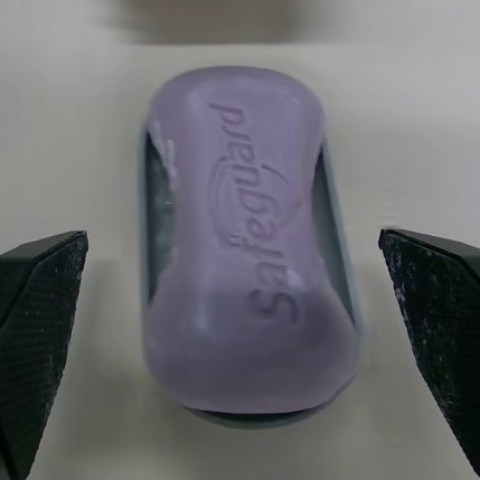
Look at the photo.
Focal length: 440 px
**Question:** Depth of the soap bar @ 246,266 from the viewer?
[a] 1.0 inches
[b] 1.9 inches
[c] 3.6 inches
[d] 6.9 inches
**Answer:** c

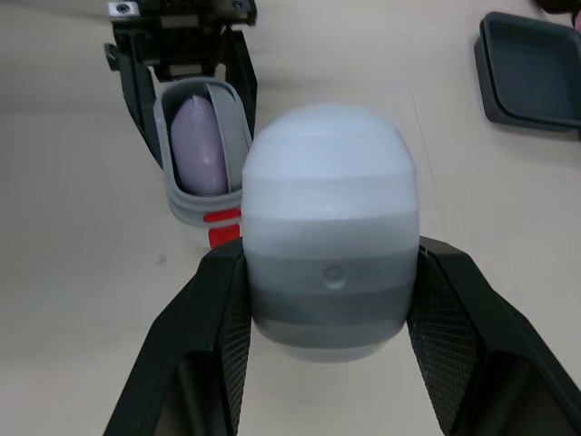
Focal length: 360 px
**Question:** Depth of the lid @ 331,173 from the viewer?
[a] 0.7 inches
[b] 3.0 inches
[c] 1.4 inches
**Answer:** b

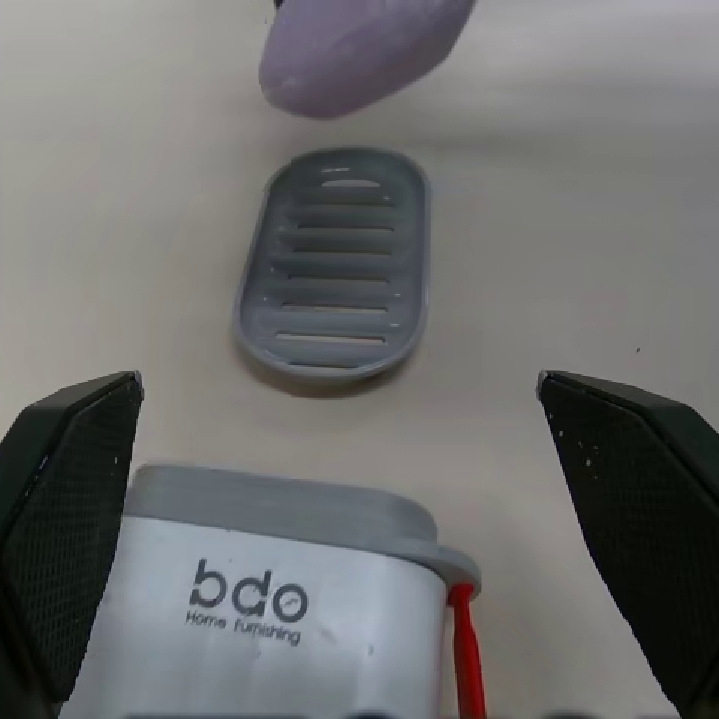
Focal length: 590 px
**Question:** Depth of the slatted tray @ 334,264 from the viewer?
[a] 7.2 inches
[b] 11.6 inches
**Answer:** a

